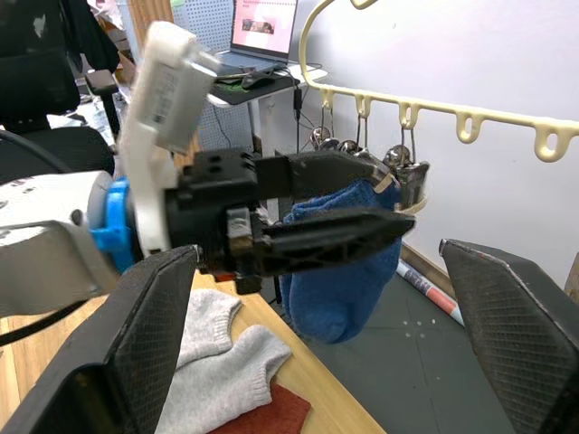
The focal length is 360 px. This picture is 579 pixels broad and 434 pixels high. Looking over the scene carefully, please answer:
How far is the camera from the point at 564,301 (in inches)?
2.63

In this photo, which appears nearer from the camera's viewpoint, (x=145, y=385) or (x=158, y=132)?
(x=145, y=385)

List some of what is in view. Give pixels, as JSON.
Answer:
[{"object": "blue sock", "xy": [339, 272]}]

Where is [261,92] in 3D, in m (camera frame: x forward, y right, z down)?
(1.058, -0.083, -0.369)

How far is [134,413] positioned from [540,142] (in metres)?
0.18

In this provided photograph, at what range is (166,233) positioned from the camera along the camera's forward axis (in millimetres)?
151

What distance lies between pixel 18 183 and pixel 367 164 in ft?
0.57

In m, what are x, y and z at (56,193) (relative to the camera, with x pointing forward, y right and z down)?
(0.156, -0.104, -0.010)

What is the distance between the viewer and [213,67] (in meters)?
0.14

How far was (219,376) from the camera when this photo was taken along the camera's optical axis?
1.089 ft

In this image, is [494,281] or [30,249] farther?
[30,249]

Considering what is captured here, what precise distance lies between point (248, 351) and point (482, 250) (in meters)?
0.30

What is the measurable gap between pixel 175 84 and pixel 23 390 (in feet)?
1.17

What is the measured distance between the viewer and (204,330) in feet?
1.21

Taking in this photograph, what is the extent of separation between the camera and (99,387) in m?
0.06

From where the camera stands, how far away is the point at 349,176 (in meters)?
0.19

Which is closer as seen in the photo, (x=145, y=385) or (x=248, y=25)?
(x=145, y=385)

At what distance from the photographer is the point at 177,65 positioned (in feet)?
0.41
